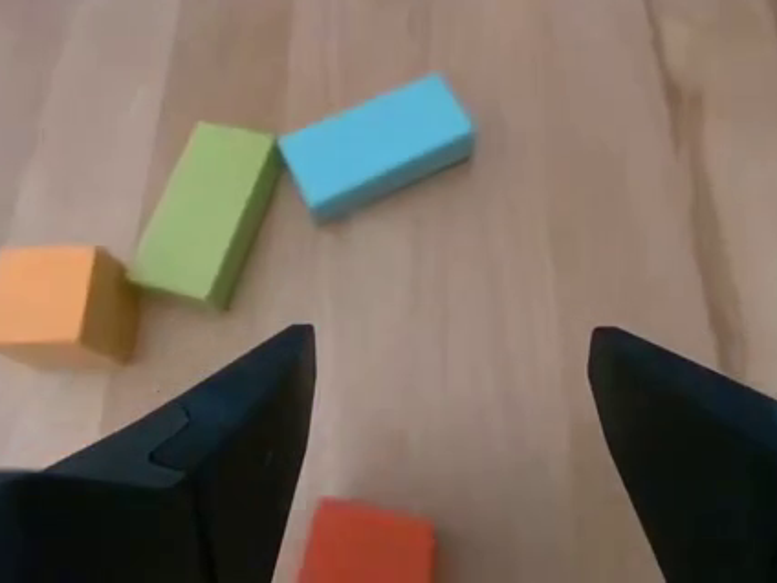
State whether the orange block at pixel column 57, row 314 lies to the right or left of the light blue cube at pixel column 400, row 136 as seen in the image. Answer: left
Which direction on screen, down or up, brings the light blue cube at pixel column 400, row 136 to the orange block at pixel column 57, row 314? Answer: down
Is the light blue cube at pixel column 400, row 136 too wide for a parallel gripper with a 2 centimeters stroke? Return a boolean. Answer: true
